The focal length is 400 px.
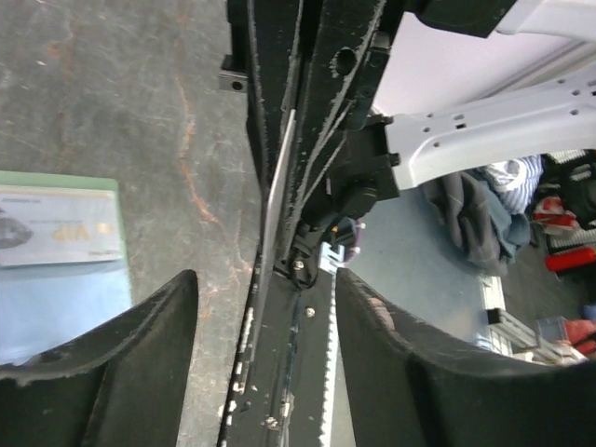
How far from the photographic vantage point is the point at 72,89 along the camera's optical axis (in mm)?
360

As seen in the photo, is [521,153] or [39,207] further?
[521,153]

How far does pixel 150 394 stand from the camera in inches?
3.21

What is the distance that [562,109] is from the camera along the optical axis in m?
0.354

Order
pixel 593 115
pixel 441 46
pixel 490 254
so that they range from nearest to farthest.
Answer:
pixel 593 115 < pixel 441 46 < pixel 490 254

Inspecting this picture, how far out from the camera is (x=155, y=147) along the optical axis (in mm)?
400

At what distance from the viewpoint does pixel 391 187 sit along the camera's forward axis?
0.408m

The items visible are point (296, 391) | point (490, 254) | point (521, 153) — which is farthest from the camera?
point (490, 254)

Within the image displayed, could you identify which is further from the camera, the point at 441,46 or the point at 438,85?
the point at 438,85

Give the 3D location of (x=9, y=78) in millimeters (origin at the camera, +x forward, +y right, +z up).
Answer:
(323, -245, 123)

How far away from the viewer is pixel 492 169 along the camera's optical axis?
76.6 cm

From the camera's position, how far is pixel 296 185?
161 mm

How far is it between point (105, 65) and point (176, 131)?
9.4 cm

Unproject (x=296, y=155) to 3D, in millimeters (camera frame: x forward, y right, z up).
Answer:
(157, -1, 26)

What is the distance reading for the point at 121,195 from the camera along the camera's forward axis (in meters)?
0.357

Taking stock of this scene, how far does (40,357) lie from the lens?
7.1 cm

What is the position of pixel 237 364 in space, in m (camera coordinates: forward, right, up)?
(0.380, -0.058, -0.135)

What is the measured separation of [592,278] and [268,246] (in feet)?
14.178

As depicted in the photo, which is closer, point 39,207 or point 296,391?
point 39,207

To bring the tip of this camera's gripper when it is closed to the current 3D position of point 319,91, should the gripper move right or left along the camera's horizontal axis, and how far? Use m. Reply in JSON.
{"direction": "right", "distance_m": 0.020}

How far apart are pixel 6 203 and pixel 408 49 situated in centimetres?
60.4

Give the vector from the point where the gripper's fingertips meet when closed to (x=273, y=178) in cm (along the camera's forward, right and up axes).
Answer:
(1.1, 0.3, 3.7)

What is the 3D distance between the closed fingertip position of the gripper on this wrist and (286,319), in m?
0.300

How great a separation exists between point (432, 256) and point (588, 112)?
390mm

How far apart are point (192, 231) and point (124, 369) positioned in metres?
0.338

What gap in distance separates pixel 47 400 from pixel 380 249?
1.916ft

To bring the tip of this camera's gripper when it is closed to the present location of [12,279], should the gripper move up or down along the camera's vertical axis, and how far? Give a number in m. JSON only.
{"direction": "down", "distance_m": 0.021}
